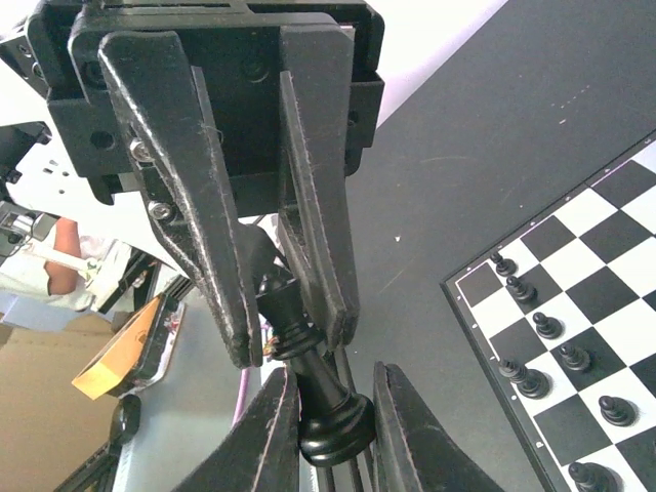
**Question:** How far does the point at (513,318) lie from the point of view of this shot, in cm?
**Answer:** Its depth is about 29.7 cm.

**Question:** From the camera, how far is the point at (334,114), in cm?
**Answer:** Maybe 9.4 cm.

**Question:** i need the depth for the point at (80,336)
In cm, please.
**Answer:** About 297.7 cm from the camera.

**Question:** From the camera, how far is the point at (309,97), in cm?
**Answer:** That's 9.4 cm.

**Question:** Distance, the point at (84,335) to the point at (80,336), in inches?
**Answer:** I get 1.4 in.

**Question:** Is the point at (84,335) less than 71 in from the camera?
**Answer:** No

